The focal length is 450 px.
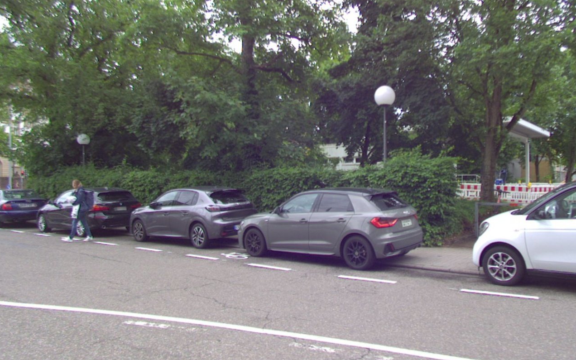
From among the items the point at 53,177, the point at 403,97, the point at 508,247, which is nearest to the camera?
the point at 508,247

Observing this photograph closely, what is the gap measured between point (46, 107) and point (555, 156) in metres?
46.3

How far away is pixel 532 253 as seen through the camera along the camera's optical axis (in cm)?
617

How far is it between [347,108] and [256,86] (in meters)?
3.57

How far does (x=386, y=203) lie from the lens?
8510mm

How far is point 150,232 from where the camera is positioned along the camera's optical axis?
12233 millimetres

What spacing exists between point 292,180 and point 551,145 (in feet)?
137

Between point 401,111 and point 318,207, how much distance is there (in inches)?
275

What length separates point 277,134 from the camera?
16.1m

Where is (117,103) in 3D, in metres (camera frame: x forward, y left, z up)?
(23.00, 8.37, 3.70)

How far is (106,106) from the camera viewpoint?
21.6 metres

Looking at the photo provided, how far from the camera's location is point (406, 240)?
7.78 meters

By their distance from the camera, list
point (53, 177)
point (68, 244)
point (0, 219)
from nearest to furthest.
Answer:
point (68, 244) < point (0, 219) < point (53, 177)

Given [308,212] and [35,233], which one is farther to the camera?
[35,233]

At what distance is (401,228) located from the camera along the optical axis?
25.8 ft

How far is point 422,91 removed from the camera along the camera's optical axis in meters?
13.0

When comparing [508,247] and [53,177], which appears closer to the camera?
[508,247]

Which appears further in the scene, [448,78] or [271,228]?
[448,78]

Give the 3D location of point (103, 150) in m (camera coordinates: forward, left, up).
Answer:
(24.87, 9.75, 1.55)

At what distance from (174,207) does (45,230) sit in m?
6.68

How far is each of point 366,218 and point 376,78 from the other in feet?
21.4

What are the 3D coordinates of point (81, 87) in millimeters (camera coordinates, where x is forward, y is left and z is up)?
(23991, 10481, 4614)

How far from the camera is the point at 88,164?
2526 cm
